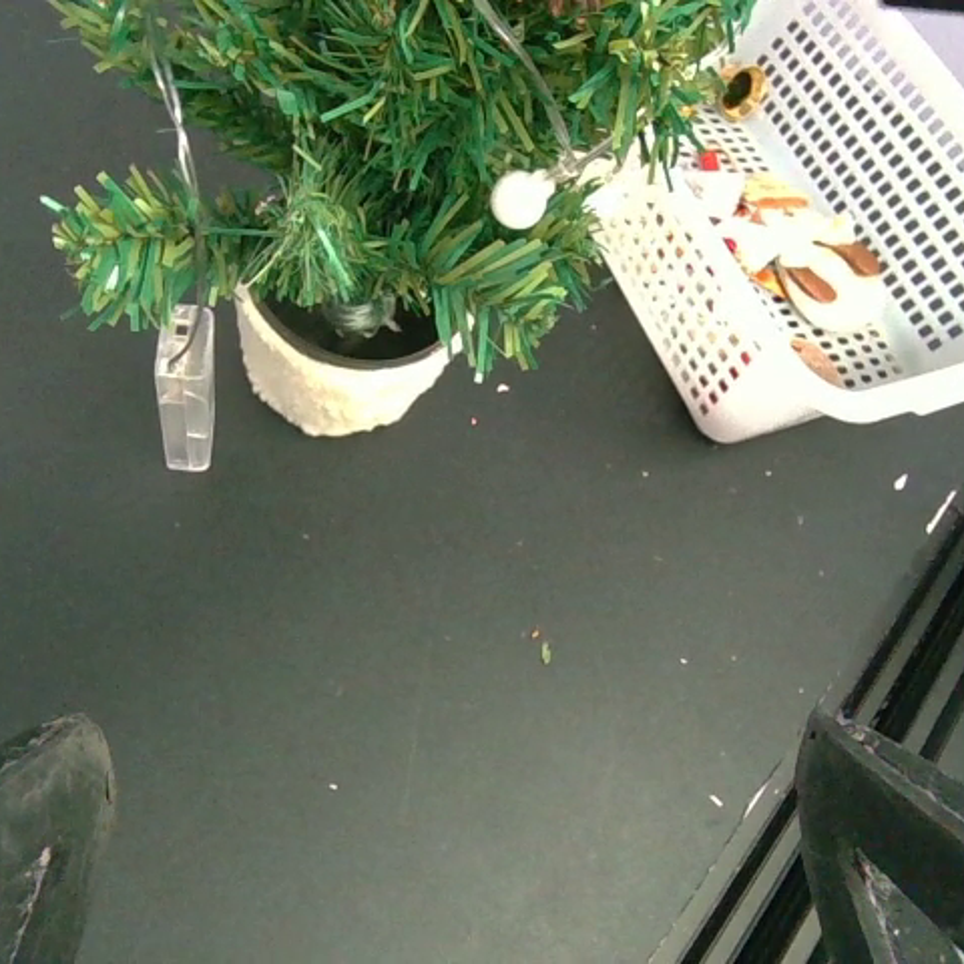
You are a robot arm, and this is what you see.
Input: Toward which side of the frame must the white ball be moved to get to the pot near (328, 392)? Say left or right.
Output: left
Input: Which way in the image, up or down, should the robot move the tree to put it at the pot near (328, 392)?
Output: down
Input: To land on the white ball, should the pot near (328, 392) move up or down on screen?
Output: up
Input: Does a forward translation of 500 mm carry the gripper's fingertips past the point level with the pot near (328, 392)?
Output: yep
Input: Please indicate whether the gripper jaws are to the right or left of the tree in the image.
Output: right
